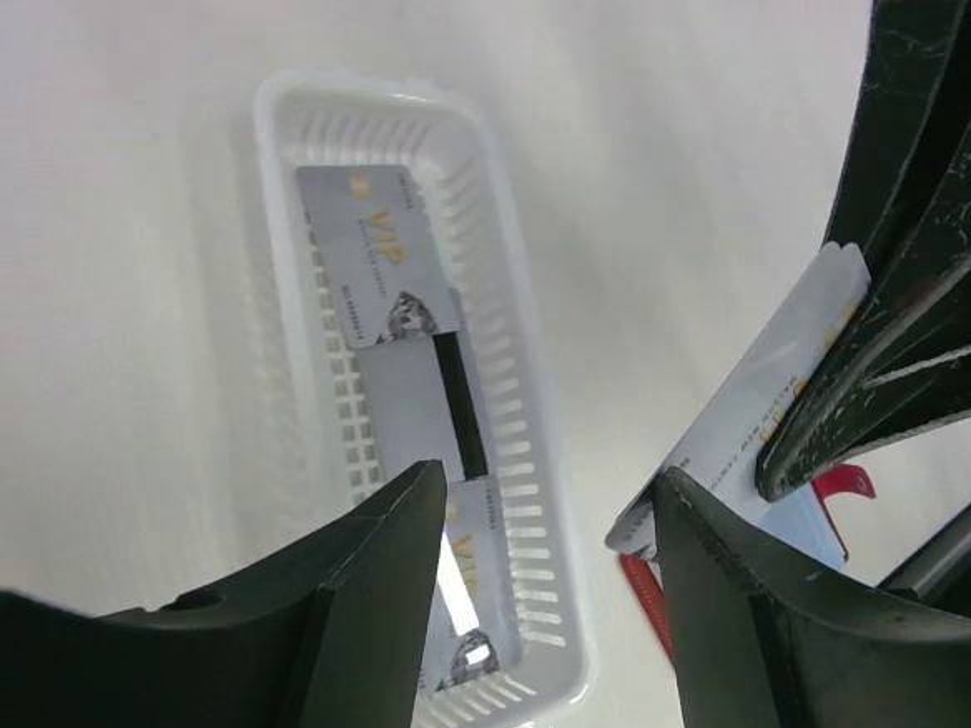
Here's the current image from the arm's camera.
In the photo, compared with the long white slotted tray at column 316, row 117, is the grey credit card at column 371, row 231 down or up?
down
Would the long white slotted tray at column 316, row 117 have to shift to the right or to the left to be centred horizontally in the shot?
right
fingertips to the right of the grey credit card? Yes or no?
yes
